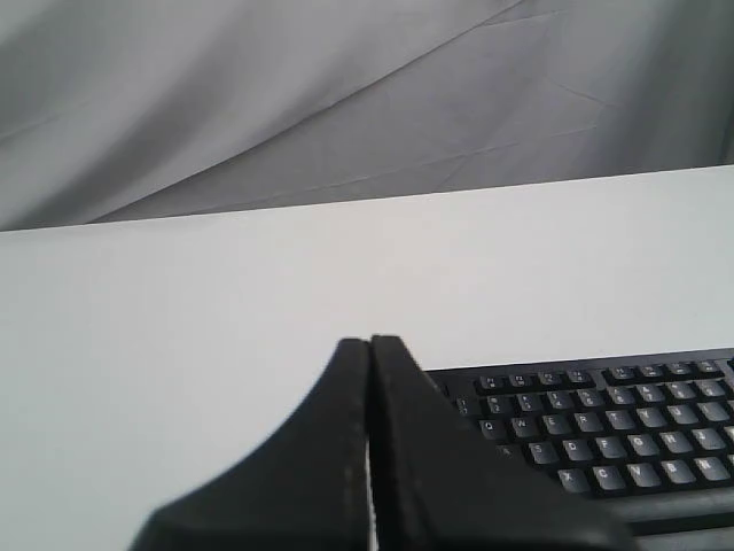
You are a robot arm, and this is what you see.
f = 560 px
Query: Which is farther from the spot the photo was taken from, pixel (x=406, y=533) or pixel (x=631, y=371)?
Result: Pixel (x=631, y=371).
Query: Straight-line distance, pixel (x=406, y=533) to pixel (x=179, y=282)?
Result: About 0.492 metres.
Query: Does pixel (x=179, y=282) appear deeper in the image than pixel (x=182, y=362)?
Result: Yep.
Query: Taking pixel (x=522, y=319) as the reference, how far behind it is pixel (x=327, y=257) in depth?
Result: About 0.095 metres.
